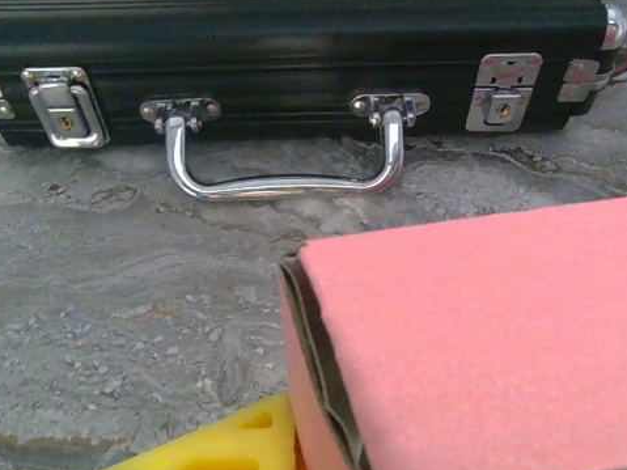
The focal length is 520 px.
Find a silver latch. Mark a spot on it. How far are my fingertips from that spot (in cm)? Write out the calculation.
Where the fingertips would meet: pixel (335, 428), depth ≈ 9.3 cm
Silver latch: pixel (507, 76), depth ≈ 22.4 cm
Forward = object depth - fingertip depth = 22.4 - 9.3 = 13.1 cm
Right of the fingertips ≈ 7.7 cm
Down from the fingertips ≈ -10.4 cm
Straight-line distance = √(forward² + right² + down²) = √(13.1² + 7.7² + (-10.4)²) = 18.4 cm
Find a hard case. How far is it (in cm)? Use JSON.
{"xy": [96, 34], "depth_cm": 20.9}
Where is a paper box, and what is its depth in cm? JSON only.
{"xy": [481, 359], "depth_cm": 5.6}
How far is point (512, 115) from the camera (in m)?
0.237
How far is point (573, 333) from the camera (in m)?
0.058
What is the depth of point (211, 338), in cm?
18.9
